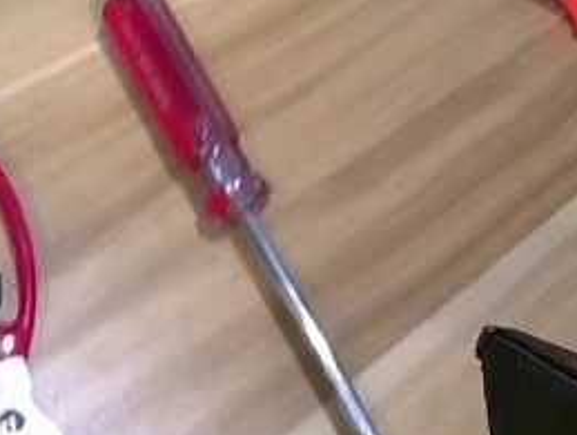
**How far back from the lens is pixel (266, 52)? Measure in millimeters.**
approximately 310 mm

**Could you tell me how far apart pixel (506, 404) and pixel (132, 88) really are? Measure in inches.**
approximately 7.9 in

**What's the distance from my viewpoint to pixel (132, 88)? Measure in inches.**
approximately 11.4 in

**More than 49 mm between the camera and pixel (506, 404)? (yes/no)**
yes

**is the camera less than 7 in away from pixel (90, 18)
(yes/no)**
no

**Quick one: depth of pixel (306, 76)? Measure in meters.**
approximately 0.310 m

